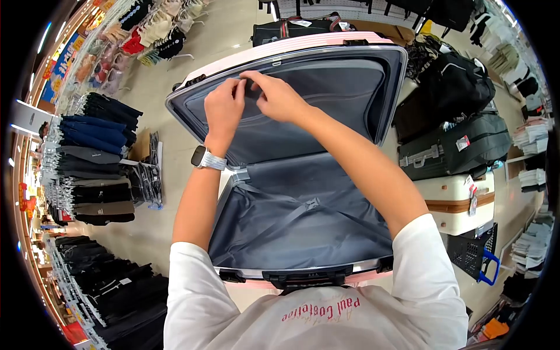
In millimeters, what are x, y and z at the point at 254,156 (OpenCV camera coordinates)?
(-113, -51, 648)

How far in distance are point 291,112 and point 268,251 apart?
0.449m

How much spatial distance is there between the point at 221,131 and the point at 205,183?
0.097 metres

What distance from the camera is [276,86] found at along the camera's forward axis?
30.1 cm

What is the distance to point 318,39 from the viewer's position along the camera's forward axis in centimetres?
32.4

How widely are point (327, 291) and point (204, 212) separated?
266 millimetres

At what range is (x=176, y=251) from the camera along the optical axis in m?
0.234

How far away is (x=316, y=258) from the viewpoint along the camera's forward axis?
488 millimetres

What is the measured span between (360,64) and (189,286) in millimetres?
515

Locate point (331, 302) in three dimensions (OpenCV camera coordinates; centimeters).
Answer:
(7.8, 22.7, 24.0)

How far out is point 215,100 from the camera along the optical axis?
277 millimetres

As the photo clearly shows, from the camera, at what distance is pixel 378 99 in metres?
0.446

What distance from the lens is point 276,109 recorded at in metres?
0.303

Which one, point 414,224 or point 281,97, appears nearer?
point 414,224

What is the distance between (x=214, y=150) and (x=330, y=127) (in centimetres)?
20.3

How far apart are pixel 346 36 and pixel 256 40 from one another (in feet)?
1.416

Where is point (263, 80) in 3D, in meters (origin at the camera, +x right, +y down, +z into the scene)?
(-0.040, -0.166, 0.301)

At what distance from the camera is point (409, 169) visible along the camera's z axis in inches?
44.43

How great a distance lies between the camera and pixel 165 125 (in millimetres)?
1516
